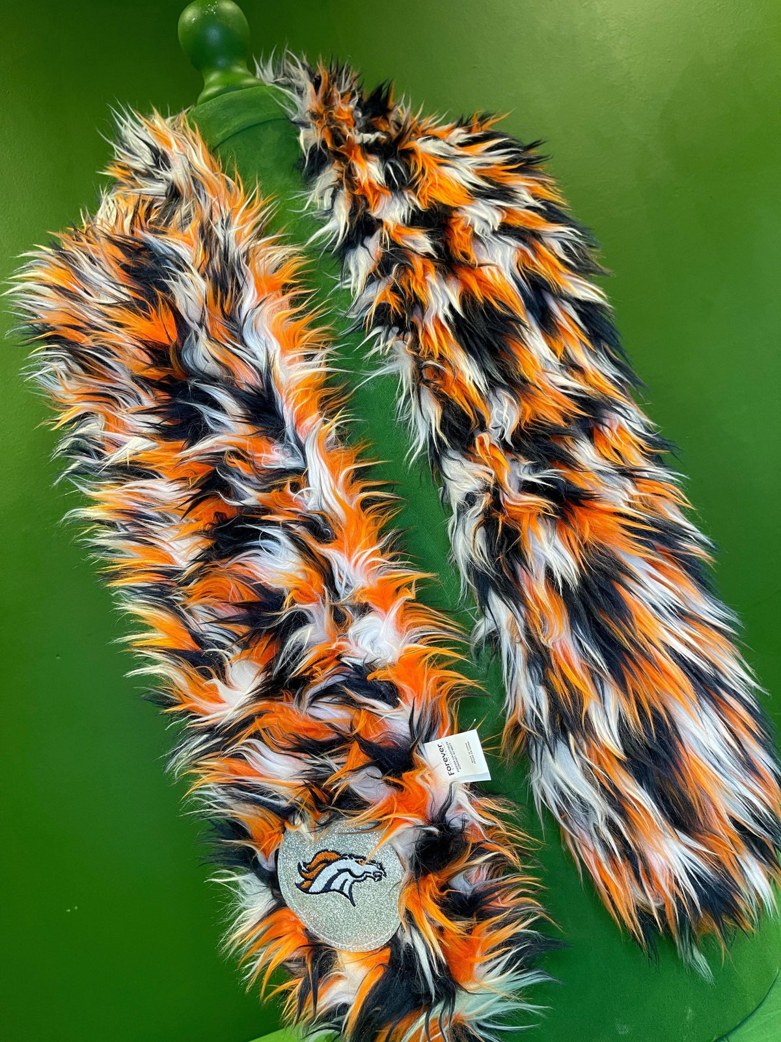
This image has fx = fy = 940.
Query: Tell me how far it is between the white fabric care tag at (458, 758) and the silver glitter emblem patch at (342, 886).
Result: 9.2 cm.
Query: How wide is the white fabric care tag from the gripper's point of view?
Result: 2.8 cm.
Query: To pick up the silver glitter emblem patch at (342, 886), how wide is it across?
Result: 7.9 cm.
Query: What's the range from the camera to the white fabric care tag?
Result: 50.2 cm.
